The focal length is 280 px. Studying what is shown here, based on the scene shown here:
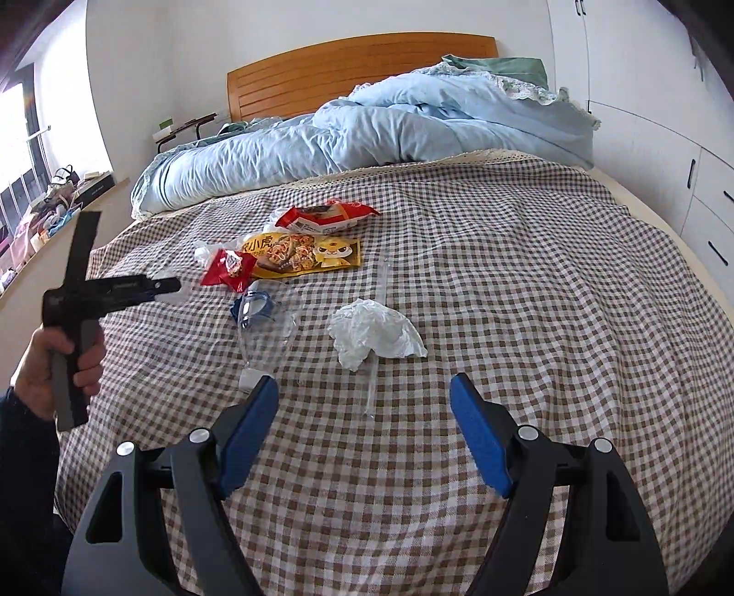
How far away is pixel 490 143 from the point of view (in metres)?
0.473

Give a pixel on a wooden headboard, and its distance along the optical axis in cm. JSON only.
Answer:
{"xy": [358, 68], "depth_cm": 124.1}

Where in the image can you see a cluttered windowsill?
[45,205]

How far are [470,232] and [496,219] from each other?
7.8 centimetres

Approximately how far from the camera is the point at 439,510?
0.446 feet

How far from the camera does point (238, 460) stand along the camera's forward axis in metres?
0.069

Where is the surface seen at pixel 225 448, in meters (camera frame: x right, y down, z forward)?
(-0.040, 0.041, 0.066)

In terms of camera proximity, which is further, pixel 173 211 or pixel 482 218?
pixel 173 211

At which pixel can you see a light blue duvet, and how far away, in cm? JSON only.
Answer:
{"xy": [367, 133], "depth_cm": 50.1}

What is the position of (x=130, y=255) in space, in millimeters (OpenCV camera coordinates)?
(-568, -118, 503)

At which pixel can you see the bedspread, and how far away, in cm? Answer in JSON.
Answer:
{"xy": [551, 322], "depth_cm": 24.4}

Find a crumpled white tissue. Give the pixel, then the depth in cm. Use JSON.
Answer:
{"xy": [373, 332], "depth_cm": 25.3}

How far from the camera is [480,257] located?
0.332 metres

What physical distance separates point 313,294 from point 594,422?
0.317 m

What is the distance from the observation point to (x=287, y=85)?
4.329ft

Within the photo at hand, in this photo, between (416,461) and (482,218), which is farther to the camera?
(482,218)

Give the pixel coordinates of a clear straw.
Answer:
(371, 389)

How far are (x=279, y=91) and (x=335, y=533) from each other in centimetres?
198.2

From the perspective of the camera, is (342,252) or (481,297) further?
(342,252)

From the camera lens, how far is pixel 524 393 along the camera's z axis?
19.5cm

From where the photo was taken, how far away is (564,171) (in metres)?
0.434

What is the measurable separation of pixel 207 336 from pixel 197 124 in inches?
66.93

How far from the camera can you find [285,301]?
0.325 m
